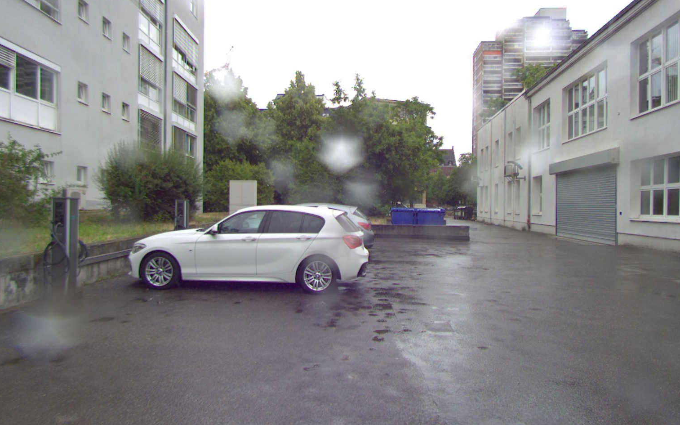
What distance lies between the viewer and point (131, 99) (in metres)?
21.1

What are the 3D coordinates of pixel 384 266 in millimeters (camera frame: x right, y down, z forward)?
(1096, 1253, 10903)

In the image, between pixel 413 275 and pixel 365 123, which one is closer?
pixel 413 275

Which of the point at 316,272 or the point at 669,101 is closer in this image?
the point at 316,272

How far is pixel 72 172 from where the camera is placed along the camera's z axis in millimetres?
16457

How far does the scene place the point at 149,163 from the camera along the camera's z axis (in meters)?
13.5

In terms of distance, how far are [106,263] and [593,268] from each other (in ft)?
35.1

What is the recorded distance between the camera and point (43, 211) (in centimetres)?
1489

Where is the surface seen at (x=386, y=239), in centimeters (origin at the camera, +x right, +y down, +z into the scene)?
(182, 101, 1733)

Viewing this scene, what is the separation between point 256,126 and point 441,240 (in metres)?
29.1

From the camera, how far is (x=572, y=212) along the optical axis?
2214 cm

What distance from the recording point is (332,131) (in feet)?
93.0

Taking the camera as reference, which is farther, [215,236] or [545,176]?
[545,176]

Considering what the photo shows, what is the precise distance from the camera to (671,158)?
14929mm

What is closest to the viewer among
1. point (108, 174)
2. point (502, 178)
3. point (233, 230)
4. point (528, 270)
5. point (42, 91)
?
point (233, 230)

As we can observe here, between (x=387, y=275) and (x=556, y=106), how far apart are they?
64.2 ft

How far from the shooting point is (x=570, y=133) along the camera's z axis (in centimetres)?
2298

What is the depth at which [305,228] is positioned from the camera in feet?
24.6

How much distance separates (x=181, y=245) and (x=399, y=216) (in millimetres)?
15872

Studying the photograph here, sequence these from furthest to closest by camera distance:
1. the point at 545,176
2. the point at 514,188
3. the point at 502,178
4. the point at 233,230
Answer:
1. the point at 502,178
2. the point at 514,188
3. the point at 545,176
4. the point at 233,230

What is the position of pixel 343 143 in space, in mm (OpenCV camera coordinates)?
(197, -4079, 27183)

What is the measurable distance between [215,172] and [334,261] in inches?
848

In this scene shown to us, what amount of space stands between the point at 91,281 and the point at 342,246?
4.52 metres
